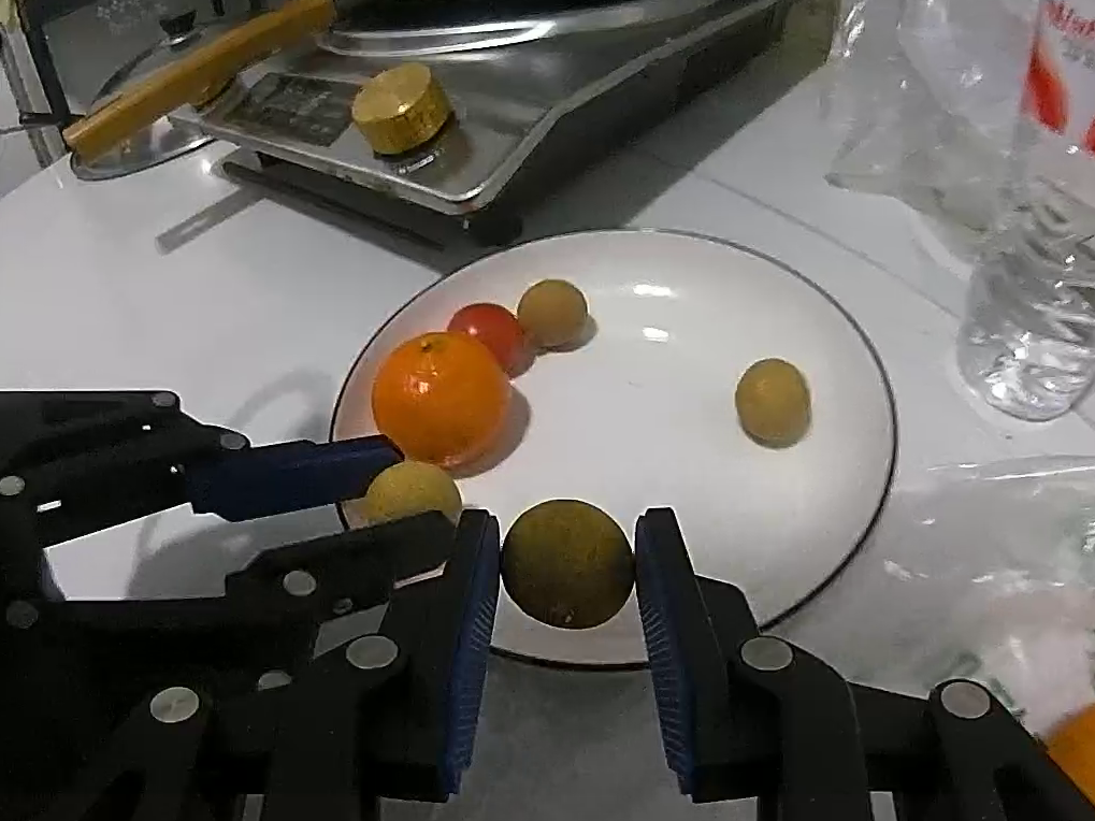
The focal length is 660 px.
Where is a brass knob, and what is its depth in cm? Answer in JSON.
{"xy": [403, 109], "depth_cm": 24.2}
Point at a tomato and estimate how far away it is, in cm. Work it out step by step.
Pixel: (499, 322)
Opposite edges: (462, 308), (528, 356)
Size in the image = sqrt((528 - 462)^2 + (356 - 308)^2) = 82 px
Real size ≈ 3.0 cm
Depth = focal length * real size / size in the image = 660 * 3.0 / 82 = 24.1 cm
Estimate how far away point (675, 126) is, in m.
0.41
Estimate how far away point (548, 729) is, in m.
0.15
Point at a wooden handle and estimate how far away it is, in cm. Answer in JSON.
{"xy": [195, 80], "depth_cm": 31.3}
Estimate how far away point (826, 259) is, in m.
0.30
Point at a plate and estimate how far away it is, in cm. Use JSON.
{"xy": [624, 423], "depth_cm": 22.6}
